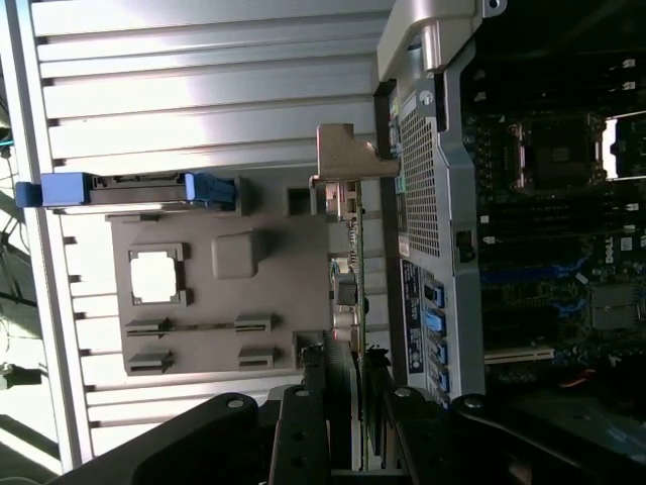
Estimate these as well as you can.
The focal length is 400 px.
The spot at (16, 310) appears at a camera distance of 126.6 centimeters.
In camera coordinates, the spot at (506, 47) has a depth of 36.0 centimeters.
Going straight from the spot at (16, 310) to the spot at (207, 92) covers 127.8 centimeters.
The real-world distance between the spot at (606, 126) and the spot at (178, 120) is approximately 42.3 centimeters.
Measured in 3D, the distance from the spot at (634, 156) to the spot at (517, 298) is 18.3 centimeters.
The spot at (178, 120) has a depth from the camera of 40.2 centimeters.
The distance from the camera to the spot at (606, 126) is 38.2 centimeters.
